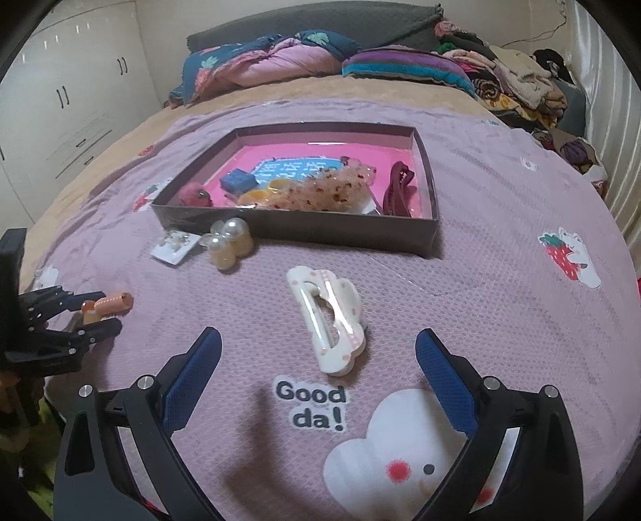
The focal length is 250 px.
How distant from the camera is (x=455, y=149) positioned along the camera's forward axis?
1.046ft

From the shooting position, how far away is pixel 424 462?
0.10m

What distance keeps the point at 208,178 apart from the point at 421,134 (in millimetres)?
359

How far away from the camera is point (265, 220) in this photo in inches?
8.20

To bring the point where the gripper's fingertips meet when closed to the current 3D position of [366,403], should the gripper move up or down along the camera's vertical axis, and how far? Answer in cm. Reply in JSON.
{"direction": "down", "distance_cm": 4.8}

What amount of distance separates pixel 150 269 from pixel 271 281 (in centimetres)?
14.2

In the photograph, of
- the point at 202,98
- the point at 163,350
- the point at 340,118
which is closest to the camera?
the point at 163,350

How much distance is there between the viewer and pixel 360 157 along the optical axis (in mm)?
321

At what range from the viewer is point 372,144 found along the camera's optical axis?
343 mm

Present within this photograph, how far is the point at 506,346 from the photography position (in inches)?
5.17

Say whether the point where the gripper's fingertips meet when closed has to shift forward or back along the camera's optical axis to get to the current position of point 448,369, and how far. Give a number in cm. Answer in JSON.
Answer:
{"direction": "back", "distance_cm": 5.1}

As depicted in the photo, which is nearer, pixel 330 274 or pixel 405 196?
pixel 330 274

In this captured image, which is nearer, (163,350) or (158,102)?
(163,350)

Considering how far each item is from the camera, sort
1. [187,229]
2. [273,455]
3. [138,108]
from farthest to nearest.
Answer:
[138,108]
[187,229]
[273,455]

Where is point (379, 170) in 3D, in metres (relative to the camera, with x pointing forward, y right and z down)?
(0.293, 0.079, -0.119)

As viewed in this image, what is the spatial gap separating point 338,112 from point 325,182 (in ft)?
1.20

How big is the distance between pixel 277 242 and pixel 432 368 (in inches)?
6.62

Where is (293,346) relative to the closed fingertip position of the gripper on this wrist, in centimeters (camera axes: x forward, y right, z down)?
(2.8, -1.8, 1.9)

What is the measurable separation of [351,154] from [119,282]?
0.34 metres

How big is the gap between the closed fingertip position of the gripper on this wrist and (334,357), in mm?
20

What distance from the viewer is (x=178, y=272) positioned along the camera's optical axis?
207 mm

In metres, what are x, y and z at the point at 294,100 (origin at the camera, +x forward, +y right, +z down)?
(0.553, -0.064, -0.435)

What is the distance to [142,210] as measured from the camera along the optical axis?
30.5cm

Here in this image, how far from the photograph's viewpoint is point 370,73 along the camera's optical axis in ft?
2.78

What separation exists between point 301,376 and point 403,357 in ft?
0.22

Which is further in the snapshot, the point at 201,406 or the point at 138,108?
the point at 138,108

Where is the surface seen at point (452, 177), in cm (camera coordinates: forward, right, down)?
(26.6, 17.1, -11.0)
